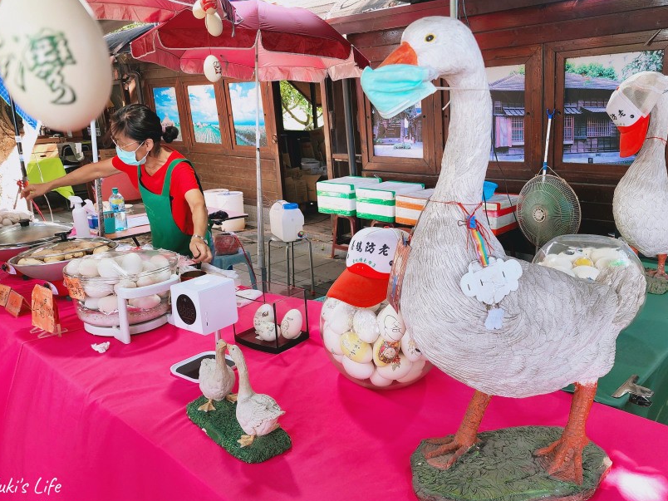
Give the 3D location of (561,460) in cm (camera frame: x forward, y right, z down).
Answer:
(97, 46, 42)

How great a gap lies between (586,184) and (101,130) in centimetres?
987

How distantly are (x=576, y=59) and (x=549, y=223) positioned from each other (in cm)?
187

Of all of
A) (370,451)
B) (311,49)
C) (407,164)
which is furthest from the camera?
(407,164)

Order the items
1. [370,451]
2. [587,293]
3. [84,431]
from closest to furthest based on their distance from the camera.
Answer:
[587,293]
[370,451]
[84,431]

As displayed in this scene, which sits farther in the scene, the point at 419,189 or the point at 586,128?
the point at 419,189

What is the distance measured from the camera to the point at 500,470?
999mm

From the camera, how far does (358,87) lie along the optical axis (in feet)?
17.8

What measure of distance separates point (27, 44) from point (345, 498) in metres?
0.98

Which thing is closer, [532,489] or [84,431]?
[532,489]

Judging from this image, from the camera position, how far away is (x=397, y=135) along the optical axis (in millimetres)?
5083

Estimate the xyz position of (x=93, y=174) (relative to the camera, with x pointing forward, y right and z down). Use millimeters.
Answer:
(2675, -1266, -407)

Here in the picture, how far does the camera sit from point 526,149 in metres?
4.14

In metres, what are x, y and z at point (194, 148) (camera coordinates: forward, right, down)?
(8.34, -2.31, -1.72)

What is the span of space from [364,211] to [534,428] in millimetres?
3818

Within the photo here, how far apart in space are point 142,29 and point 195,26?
1.61 m

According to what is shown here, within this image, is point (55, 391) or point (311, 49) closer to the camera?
point (55, 391)

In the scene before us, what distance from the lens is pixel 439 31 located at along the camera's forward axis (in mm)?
828

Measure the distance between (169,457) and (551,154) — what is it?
3804mm

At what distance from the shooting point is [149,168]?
7.98ft

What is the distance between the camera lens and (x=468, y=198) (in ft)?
2.91

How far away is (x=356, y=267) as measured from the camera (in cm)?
126

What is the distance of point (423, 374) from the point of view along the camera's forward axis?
1.35m
